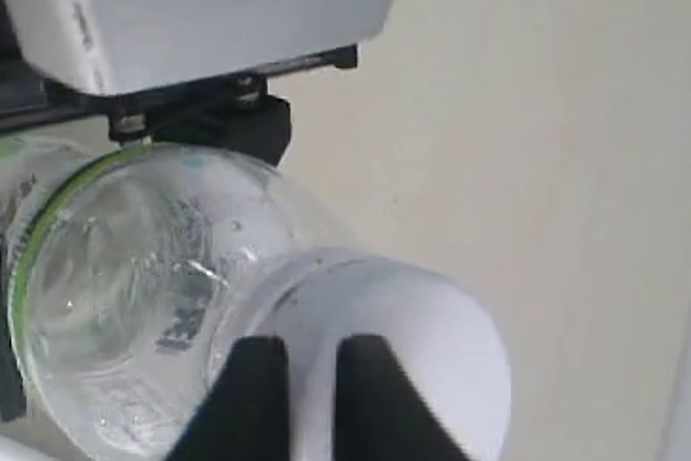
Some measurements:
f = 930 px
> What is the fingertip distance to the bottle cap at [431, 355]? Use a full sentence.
The distance from the fingertips to the bottle cap at [431, 355] is 1.6 cm.
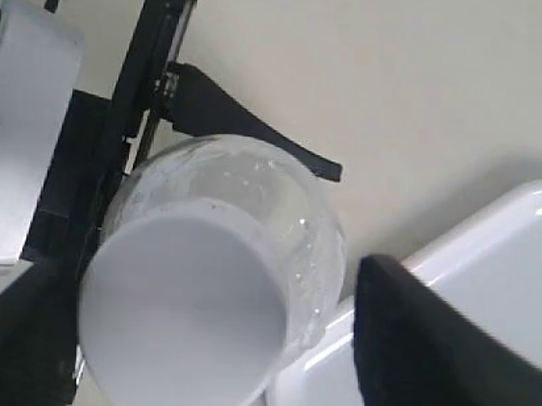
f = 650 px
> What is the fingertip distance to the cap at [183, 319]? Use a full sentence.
The distance from the fingertips to the cap at [183, 319] is 2.2 cm.
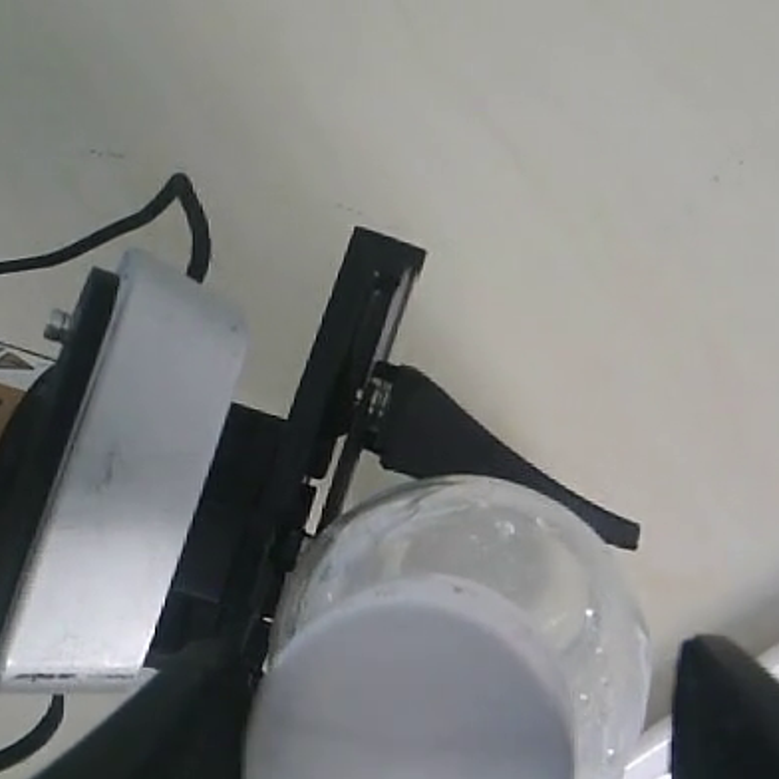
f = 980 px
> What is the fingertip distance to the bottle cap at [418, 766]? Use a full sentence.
The distance from the fingertips to the bottle cap at [418, 766] is 2.3 cm.
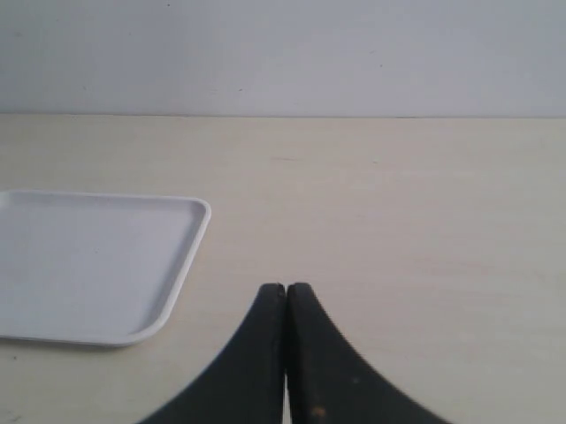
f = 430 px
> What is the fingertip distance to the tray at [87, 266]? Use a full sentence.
The distance from the fingertips to the tray at [87, 266] is 32.7 cm.
